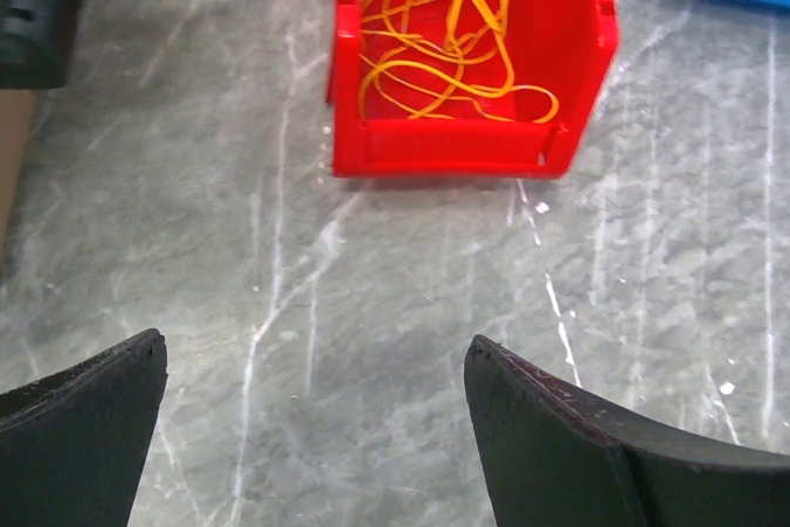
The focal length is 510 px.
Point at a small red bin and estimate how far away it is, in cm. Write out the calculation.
Pixel: (462, 146)
Endpoints: (327, 89), (601, 89)
Size in pixels = 601 - 327 = 274 px
Actual size ≈ 12.3 cm
Depth = focal length * actual size / size in pixels = 510 * 12.3 / 274 = 22.9 cm
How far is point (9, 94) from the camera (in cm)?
22.7
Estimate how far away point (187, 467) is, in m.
0.242
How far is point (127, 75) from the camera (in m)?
0.270
